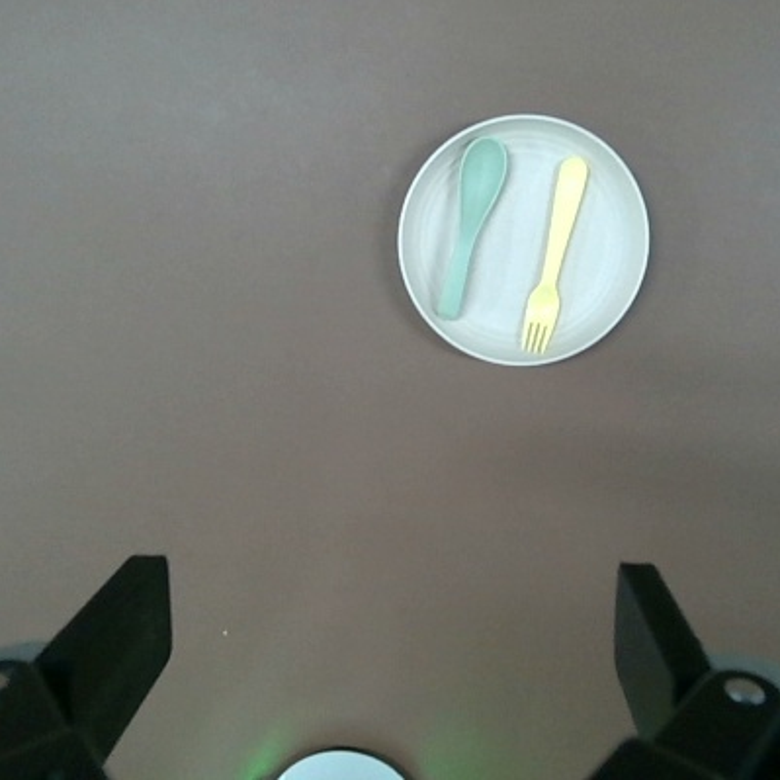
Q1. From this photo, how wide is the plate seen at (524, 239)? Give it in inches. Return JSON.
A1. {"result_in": 8.1}

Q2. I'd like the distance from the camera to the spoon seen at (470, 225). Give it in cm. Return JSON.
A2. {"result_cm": 61.4}

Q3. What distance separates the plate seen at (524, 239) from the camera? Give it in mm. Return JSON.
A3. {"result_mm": 627}

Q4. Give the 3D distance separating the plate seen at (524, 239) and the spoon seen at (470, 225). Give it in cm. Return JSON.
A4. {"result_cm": 4.9}

